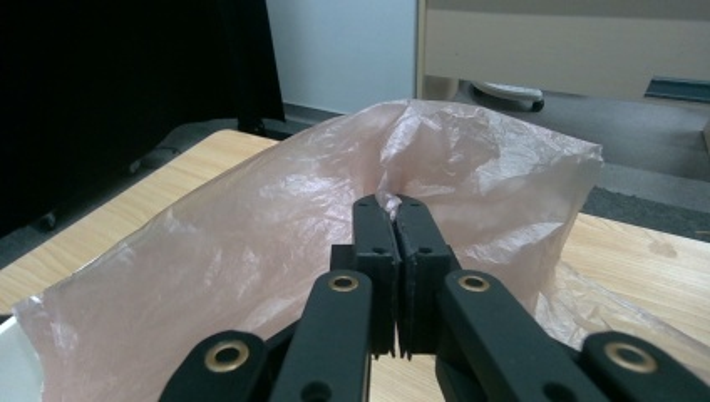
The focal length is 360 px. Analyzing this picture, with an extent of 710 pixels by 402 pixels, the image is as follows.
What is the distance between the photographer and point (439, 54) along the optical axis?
4.742 ft

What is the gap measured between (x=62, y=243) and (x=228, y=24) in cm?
113.6

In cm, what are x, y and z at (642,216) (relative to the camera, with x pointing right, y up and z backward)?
(98.9, -5.2, -123.3)

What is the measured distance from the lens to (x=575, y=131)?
5.442 feet

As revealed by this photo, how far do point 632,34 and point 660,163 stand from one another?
62.2 cm

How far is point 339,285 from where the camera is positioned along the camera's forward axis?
0.071 metres

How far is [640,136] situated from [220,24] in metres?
1.819

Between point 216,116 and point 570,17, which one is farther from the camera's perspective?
point 216,116

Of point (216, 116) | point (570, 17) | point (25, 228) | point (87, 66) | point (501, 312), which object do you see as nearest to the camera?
point (501, 312)

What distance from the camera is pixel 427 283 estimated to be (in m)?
0.076

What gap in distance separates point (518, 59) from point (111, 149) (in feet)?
5.433

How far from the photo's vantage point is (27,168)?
127.5cm

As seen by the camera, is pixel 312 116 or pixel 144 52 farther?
pixel 312 116

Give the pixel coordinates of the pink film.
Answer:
(252, 252)

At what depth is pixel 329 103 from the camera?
1.811 metres

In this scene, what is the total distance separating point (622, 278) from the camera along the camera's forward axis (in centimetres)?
37.3

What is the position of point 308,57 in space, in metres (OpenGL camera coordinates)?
(-0.208, 0.674, -1.696)

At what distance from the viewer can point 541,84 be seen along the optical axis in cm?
131.8
